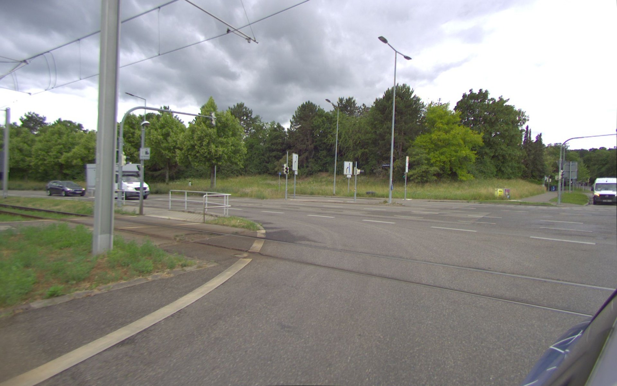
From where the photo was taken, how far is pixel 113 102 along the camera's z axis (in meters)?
6.49

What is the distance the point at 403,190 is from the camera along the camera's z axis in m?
39.3

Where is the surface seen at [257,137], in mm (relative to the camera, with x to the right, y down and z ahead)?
(-9788, -10420, 67179)

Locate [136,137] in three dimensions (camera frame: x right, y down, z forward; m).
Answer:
(-22.13, -6.54, 41.93)

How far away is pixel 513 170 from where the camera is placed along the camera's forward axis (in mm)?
54274

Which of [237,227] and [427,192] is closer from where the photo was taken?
[237,227]

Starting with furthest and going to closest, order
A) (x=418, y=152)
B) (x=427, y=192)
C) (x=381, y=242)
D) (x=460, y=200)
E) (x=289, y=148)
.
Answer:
(x=289, y=148), (x=418, y=152), (x=427, y=192), (x=460, y=200), (x=381, y=242)

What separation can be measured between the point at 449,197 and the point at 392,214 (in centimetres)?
1895

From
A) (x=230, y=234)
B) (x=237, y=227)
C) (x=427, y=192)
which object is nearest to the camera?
(x=230, y=234)

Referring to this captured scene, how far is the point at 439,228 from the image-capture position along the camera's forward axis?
37.5ft

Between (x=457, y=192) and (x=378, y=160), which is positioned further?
(x=378, y=160)

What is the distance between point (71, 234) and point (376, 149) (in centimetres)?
4713

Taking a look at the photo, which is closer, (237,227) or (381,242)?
(381,242)

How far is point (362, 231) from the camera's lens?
10.7m

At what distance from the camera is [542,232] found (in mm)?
10630

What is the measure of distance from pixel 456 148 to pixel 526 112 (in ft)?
82.6

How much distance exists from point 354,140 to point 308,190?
14.3 m

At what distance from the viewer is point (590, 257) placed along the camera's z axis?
6.72 meters

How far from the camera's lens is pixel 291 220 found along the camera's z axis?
14.0 metres

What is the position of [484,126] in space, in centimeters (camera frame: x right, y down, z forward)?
(3069, -1036, 5446)

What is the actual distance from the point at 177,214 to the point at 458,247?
497 inches

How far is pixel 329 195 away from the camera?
41.9 meters

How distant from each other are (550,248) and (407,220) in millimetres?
6618
